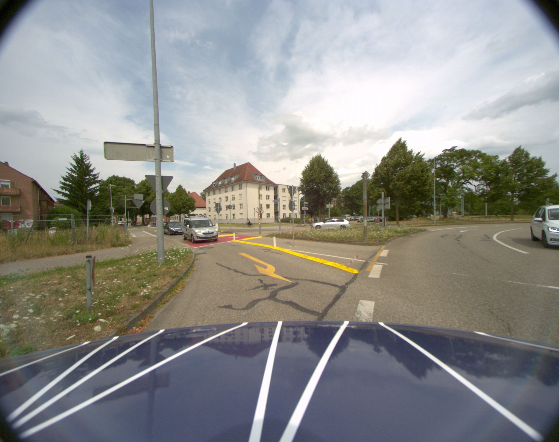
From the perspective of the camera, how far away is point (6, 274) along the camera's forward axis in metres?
6.81

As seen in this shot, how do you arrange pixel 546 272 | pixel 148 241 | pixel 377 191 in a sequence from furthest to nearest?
pixel 377 191 → pixel 148 241 → pixel 546 272

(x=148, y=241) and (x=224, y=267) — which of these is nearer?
(x=224, y=267)

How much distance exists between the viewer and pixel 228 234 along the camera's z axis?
853 inches

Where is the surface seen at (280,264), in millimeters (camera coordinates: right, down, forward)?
(-18, 1594, 7583)

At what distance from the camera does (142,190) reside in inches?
2742

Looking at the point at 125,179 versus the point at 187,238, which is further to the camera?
the point at 125,179

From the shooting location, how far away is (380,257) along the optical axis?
824cm

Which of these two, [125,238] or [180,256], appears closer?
[180,256]

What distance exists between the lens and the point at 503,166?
1200 inches

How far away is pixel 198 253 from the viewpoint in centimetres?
1041

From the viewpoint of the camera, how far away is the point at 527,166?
2888 cm

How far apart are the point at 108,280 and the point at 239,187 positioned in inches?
2035

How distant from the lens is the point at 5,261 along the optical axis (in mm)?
7941

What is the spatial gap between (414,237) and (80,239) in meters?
22.0

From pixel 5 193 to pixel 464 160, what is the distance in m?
81.4

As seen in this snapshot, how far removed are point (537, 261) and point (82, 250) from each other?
1939 cm

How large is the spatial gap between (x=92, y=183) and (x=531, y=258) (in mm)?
68264

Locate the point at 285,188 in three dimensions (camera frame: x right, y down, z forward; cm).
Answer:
(164, -1141, 6429)

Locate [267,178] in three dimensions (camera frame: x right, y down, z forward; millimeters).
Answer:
(-3929, -13491, 59894)

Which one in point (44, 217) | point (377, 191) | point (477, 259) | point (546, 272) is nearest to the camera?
point (546, 272)

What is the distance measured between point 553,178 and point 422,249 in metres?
38.5

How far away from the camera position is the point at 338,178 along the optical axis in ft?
102
